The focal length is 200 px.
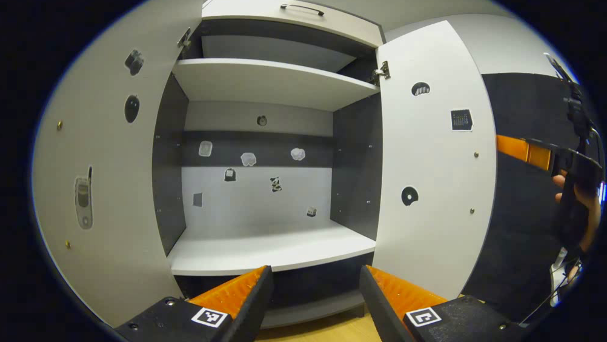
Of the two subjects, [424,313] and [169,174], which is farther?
[169,174]

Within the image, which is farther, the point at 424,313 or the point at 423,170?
the point at 423,170

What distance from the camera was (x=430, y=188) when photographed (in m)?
0.270

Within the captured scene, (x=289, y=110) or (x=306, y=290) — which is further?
(x=289, y=110)

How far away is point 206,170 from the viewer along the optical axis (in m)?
0.517

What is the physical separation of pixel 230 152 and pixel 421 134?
489mm

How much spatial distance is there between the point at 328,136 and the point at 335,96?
0.182 m

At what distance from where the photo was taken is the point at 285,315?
0.329 metres

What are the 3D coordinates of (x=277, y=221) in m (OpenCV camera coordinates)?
(-0.083, 0.181, 0.591)

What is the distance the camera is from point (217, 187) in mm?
527

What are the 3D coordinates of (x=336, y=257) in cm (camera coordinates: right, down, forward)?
(6.4, 19.3, 34.4)

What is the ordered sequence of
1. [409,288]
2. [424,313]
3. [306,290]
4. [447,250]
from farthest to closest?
[306,290] → [447,250] → [409,288] → [424,313]

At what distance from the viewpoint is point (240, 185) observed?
55.2 centimetres

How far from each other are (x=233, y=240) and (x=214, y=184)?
202 millimetres

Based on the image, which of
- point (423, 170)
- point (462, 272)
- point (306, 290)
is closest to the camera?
point (462, 272)

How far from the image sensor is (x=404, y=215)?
31.9cm

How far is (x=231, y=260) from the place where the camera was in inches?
12.30

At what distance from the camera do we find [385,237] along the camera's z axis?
360 mm

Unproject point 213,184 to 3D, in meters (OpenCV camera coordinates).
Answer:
(-0.264, 0.039, 0.523)

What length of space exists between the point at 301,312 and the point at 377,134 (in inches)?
20.61

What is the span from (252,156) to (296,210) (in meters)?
0.241

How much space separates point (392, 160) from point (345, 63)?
43.5cm

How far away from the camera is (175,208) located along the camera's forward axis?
406 millimetres
